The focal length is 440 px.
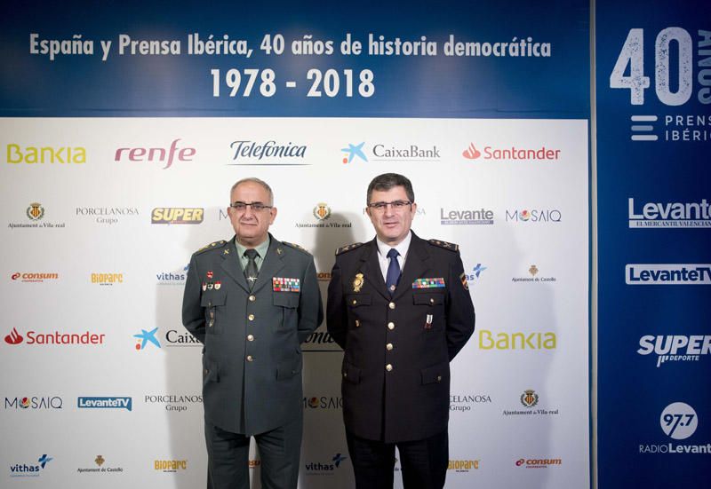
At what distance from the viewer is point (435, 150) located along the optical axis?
8.84ft

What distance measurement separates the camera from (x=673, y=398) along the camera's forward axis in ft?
8.92

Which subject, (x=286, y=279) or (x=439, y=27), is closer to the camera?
(x=286, y=279)

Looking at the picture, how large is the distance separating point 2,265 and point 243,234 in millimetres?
1750

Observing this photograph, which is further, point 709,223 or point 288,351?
point 709,223

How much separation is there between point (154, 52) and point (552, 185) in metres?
2.58

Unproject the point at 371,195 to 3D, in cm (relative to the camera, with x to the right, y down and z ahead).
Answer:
(7, -22, 200)

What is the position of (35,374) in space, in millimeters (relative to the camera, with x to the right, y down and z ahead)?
(-1944, 795, 2674)

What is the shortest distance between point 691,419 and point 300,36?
3.38 metres

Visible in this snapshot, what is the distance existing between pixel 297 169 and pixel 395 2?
1.20 metres

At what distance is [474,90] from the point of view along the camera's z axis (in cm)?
272

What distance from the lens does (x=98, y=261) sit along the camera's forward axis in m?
2.68

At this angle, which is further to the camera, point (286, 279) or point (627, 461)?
point (627, 461)

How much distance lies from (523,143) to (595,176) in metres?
0.49

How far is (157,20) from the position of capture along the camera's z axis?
269cm

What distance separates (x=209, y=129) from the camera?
105 inches

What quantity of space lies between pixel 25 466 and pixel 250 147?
237 cm

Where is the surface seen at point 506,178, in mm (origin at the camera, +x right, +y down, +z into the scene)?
(928, -405, 2707)

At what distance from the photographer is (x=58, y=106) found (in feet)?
8.83

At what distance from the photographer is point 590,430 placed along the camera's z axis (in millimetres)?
2711

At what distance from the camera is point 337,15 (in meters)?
2.71
